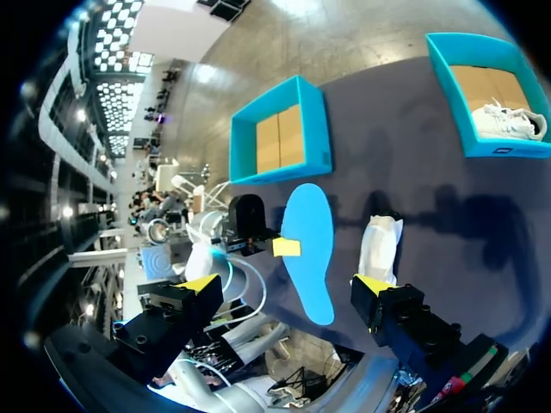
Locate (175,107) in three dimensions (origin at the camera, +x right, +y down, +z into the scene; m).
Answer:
(-4.030, -3.717, 4.793)

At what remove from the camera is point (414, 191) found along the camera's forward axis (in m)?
0.38

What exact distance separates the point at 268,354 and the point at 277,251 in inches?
112.70

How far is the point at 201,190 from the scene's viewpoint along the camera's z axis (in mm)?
2087

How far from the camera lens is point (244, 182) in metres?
0.67

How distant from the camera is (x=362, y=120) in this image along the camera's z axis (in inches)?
18.14

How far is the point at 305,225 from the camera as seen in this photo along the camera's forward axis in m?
0.25

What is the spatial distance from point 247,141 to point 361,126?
0.48 m

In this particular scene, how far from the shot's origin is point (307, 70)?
142.8 cm

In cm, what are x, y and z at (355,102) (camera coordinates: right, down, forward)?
(21.3, -34.0, 46.5)

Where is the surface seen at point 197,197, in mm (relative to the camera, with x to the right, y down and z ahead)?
(-1122, -176, 2063)

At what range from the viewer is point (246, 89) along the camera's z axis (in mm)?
2104

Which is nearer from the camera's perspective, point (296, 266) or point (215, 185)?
point (296, 266)

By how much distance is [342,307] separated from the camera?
53.9 centimetres

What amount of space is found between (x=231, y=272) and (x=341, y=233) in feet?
1.12

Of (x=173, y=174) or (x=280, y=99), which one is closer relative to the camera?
(x=280, y=99)

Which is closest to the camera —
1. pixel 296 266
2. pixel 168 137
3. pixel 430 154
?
pixel 296 266

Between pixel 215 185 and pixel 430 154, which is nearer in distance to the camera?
pixel 430 154

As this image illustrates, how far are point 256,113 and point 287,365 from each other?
9.339 ft

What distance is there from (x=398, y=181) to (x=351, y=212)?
0.550 feet

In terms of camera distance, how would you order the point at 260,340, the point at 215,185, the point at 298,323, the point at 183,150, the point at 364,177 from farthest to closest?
the point at 183,150 → the point at 215,185 → the point at 260,340 → the point at 298,323 → the point at 364,177

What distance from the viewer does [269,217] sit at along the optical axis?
0.75 metres

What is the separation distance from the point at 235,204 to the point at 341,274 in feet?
1.35
